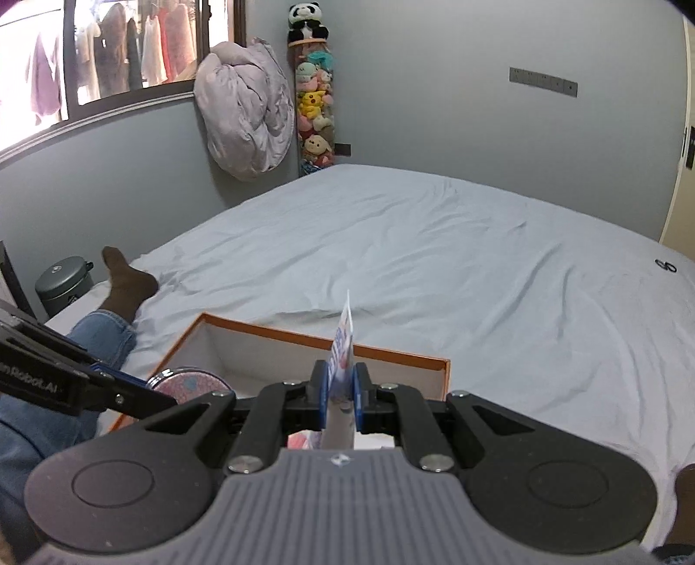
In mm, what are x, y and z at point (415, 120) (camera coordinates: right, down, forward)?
(465, -1074, 1767)

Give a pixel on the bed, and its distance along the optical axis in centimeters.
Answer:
(434, 244), 69.3 centimeters

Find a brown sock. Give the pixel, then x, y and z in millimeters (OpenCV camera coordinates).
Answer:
(126, 278), at (-441, -36, 575)

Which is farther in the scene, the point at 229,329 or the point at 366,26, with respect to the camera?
the point at 366,26

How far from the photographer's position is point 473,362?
42.1cm

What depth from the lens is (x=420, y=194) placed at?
0.98 m

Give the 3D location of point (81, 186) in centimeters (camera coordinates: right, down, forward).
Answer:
(-115.3, -49.3, 106.9)

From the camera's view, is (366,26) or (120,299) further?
(366,26)

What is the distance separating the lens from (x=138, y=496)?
43 mm

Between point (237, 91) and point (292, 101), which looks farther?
point (292, 101)

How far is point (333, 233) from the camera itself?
73.7cm

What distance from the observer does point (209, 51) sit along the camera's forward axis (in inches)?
55.68

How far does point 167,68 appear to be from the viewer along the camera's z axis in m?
1.30

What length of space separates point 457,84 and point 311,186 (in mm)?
1238

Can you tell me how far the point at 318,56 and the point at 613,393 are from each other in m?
2.29

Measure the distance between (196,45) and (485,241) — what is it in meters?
1.88

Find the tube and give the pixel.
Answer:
(343, 343)

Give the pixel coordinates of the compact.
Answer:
[191,380]

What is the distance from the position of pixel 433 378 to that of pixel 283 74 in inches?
82.56

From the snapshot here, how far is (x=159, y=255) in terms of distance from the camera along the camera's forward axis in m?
0.70

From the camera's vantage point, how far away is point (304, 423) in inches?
3.47
